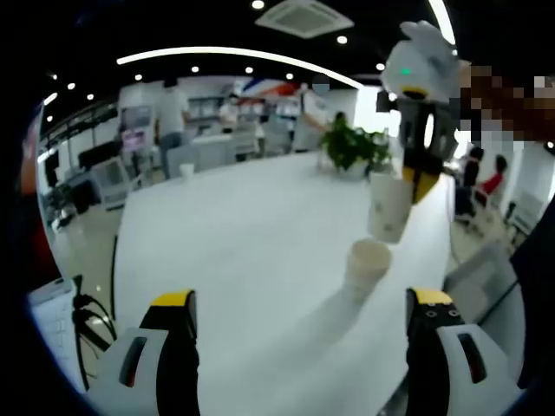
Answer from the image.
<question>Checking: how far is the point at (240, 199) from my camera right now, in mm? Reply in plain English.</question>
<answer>From the lens, the point at (240, 199) is about 663 mm away.</answer>
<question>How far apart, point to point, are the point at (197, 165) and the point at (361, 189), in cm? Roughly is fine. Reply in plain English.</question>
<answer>The distance from the point at (197, 165) to the point at (361, 189) is 94 cm.</answer>
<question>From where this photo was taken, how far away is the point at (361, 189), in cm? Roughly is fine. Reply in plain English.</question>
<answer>The range from the camera to the point at (361, 189) is 82 cm.</answer>
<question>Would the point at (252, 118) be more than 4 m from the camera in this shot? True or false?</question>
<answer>True</answer>
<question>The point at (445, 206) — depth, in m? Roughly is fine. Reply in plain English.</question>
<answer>Looking through the camera, the point at (445, 206) is about 0.72 m away.</answer>
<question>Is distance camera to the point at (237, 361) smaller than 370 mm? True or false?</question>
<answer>True</answer>
